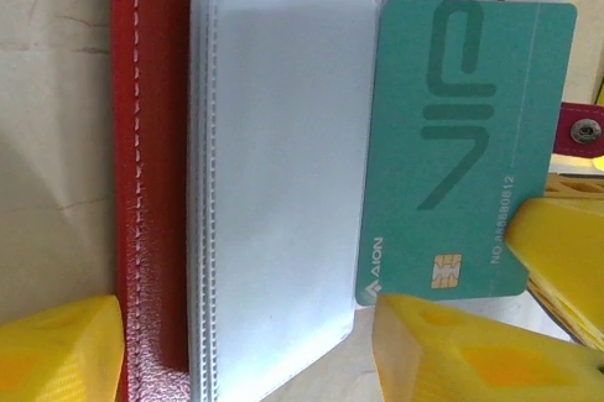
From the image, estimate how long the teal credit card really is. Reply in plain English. Looks like 0.085 meters.
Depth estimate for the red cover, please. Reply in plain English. The depth is 0.089 meters.
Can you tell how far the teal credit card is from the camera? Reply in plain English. About 0.129 meters.
